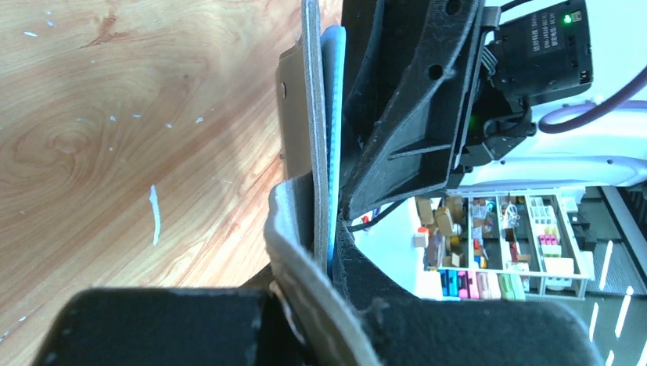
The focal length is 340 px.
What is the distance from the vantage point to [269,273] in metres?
0.086

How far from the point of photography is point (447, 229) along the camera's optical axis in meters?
4.311

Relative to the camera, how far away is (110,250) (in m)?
0.169

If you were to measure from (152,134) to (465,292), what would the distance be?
442.1 cm

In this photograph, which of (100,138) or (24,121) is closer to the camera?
(24,121)

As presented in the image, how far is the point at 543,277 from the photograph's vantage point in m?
3.891

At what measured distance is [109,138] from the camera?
0.566 ft

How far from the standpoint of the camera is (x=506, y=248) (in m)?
4.271

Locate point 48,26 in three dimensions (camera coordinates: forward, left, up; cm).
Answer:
(15.1, 12.3, 7.0)

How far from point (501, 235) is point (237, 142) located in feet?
16.074

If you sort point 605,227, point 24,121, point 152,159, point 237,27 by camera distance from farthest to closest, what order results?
point 605,227
point 237,27
point 152,159
point 24,121

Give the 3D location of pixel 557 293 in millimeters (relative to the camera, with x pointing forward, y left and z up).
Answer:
(4001, -2828, -1339)

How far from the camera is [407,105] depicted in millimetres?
155

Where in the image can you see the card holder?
(312,113)

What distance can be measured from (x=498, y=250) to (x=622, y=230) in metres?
1.491

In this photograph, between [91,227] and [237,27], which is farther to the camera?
[237,27]

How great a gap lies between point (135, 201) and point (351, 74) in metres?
0.134

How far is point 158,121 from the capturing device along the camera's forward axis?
200 millimetres
